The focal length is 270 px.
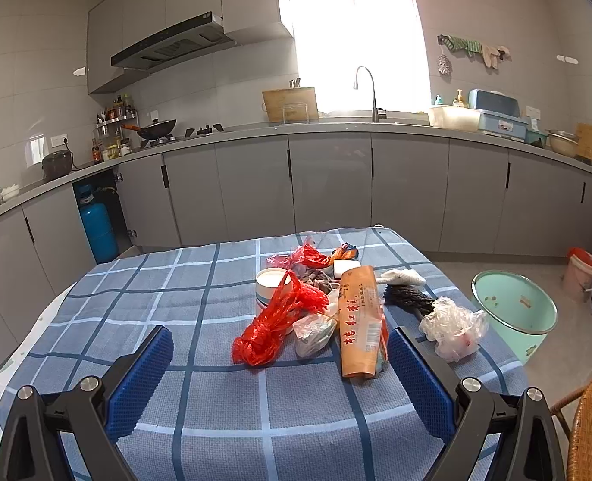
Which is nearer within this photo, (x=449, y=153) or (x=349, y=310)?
(x=349, y=310)

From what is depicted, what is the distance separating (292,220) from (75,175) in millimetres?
1403

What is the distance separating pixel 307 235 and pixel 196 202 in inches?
44.25

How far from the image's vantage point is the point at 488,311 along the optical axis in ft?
1.22

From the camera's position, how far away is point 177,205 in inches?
63.65

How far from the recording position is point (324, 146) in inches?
51.41

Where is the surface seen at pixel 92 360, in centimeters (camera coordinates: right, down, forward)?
(-33.1, 19.3, 30.7)

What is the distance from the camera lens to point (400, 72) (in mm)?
1495

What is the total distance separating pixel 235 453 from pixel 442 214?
146.6 centimetres

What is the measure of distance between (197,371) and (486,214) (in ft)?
5.22

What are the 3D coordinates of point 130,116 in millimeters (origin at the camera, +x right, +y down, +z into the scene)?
(-1465, -1155, 1874)

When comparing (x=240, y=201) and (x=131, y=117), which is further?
(x=131, y=117)

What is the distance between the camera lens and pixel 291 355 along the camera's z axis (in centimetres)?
34.4

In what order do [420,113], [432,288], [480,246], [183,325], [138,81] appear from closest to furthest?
[183,325], [432,288], [480,246], [420,113], [138,81]

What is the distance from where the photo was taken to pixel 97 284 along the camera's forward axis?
0.54 m

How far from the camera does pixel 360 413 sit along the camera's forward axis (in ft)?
0.82

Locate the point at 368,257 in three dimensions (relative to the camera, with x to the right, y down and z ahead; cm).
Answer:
(16.2, 3.7, 58.4)

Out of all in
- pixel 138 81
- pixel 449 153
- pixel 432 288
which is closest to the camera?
pixel 432 288

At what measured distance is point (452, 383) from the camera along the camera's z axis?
2.63 inches

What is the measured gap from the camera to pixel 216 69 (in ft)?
5.59

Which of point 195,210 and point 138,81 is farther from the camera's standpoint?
point 138,81

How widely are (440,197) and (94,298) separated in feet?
5.02

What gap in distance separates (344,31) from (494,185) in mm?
1413
